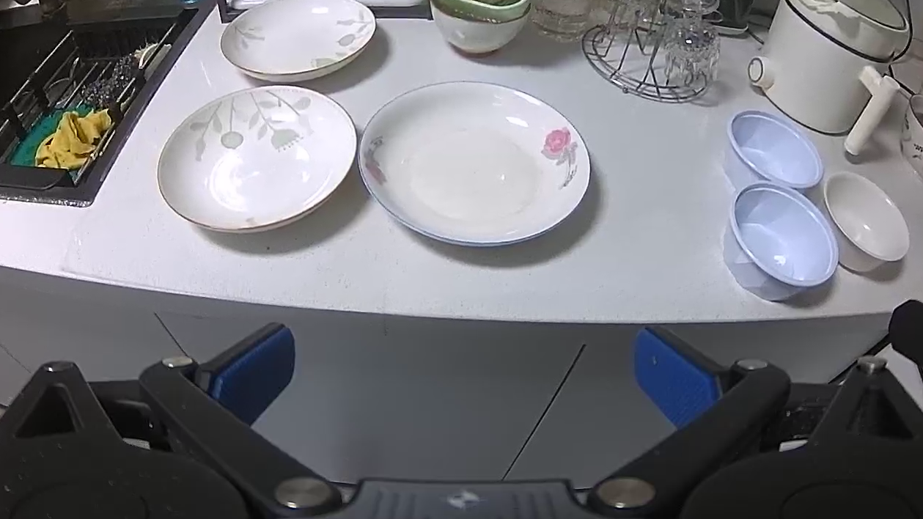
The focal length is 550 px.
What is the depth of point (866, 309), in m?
0.431
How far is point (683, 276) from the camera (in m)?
0.447
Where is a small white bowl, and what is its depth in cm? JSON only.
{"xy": [866, 230], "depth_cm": 49.0}
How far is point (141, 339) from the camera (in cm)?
46.6
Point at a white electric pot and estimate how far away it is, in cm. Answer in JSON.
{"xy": [833, 50], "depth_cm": 52.7}
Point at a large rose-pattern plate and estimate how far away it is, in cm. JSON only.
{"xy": [476, 162], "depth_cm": 51.0}
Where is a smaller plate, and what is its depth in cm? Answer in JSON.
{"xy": [298, 36], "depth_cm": 64.2}
